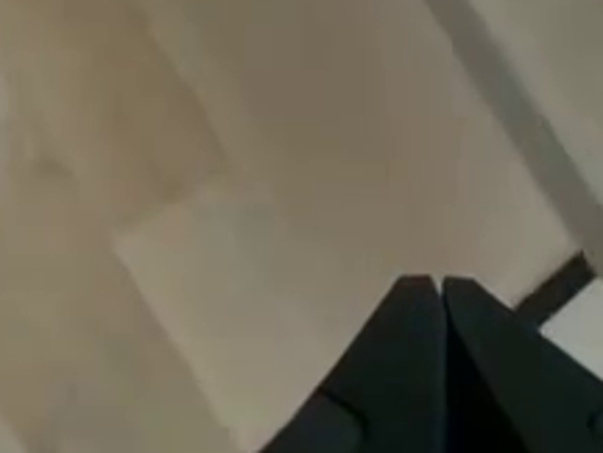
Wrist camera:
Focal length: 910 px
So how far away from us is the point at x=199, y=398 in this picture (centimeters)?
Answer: Approximately 27.0 cm.
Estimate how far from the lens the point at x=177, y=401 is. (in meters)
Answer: Approximately 0.268 m.
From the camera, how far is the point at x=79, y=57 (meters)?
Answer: Approximately 0.276 m.
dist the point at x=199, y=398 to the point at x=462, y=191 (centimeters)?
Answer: Approximately 11.5 cm.
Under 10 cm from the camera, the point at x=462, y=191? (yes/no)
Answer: No.
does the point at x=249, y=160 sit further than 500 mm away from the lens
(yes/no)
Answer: No.
